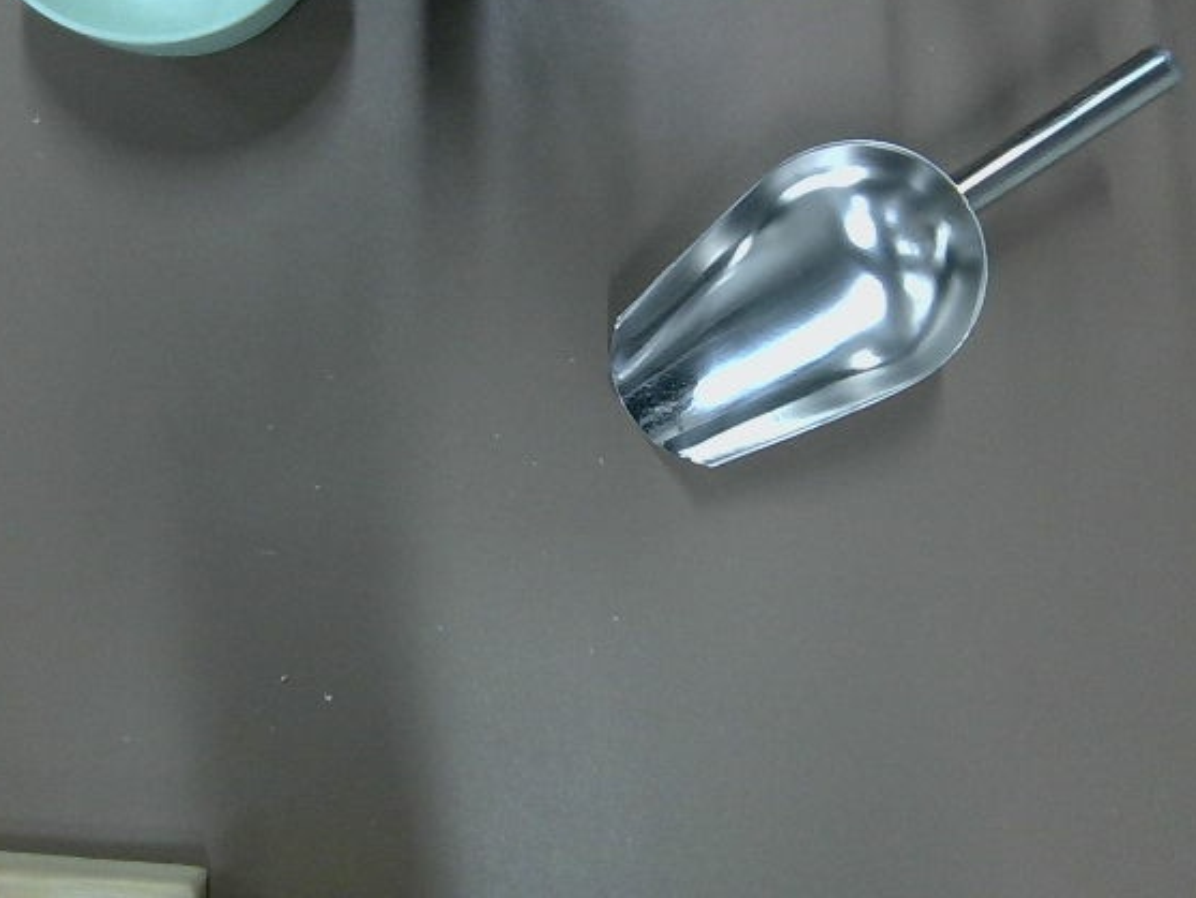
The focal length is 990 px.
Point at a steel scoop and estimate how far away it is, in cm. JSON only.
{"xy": [836, 286], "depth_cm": 38.0}
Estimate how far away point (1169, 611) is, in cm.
40.3
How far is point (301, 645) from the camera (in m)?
0.391
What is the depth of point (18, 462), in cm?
39.2
